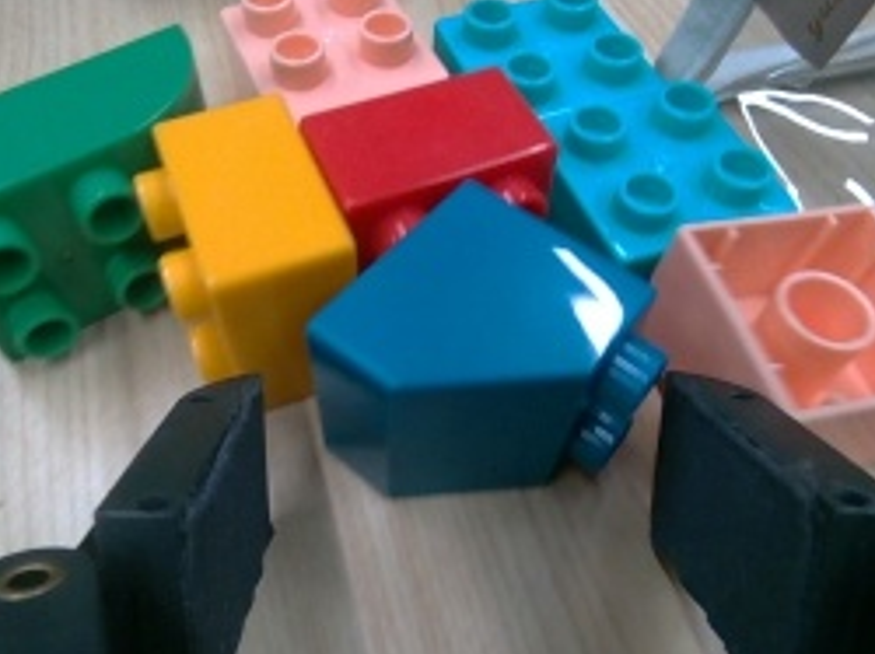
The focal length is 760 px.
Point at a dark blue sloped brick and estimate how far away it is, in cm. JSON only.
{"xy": [467, 337], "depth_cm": 8.7}
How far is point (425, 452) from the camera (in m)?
0.10
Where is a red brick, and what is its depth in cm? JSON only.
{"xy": [428, 141], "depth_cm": 10.4}
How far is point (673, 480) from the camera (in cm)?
8.4
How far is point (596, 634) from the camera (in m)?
0.10
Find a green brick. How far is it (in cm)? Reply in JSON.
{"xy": [33, 173], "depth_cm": 10.2}
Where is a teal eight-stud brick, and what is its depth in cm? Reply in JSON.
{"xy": [610, 120], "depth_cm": 11.9}
